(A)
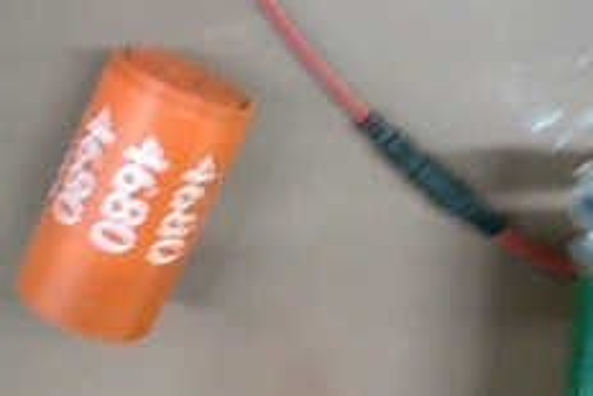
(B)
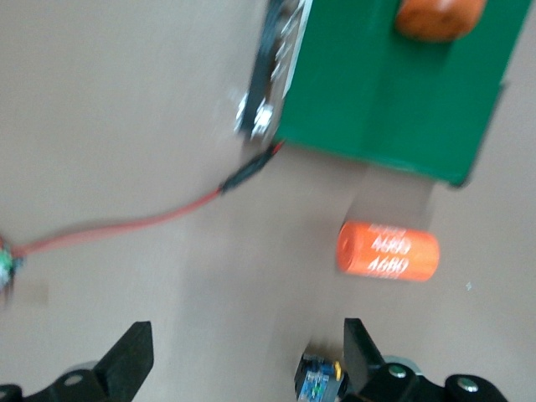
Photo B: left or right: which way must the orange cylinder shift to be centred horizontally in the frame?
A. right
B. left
B.
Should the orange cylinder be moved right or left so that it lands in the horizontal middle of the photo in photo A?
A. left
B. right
B.
